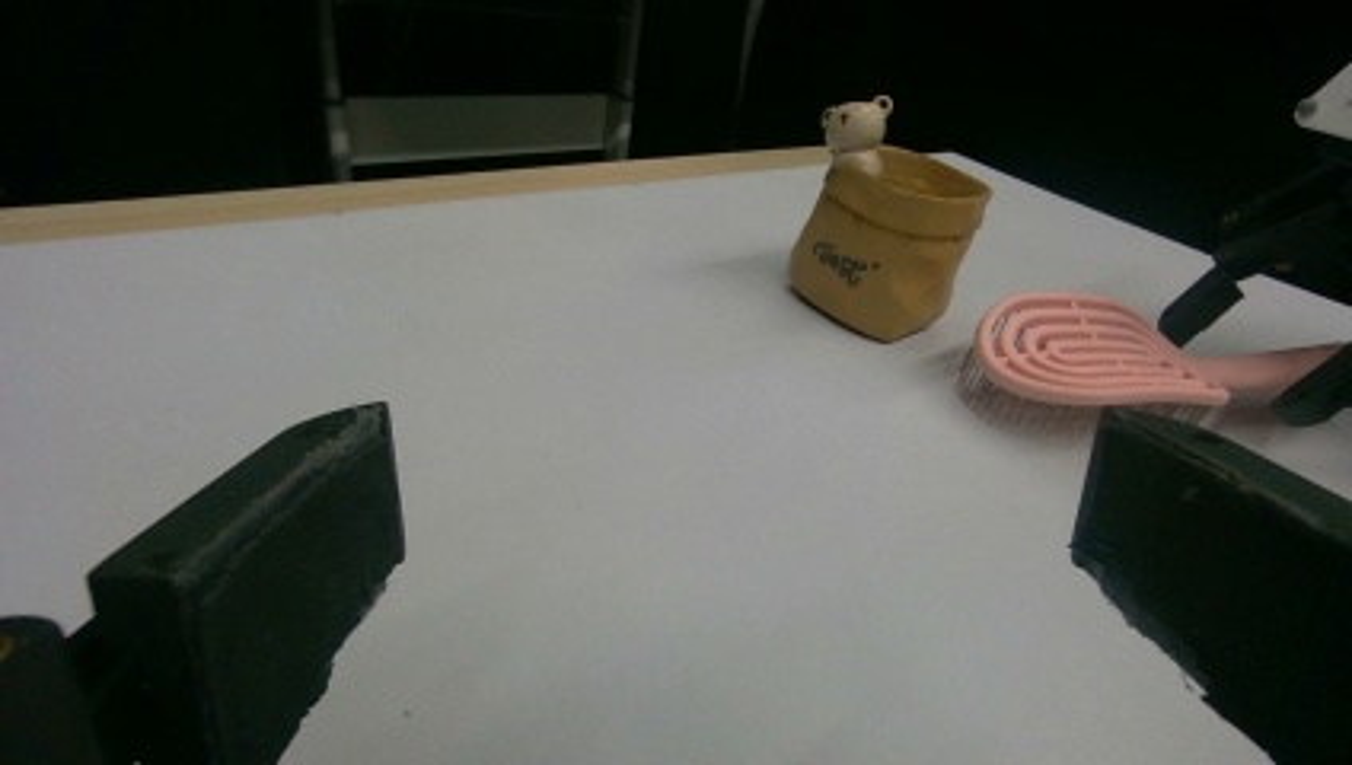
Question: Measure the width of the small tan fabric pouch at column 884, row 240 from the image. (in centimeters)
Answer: around 7.4 cm

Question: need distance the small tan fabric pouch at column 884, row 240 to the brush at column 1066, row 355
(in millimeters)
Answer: around 95 mm

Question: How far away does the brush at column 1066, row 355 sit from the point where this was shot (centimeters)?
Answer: around 30.5 cm

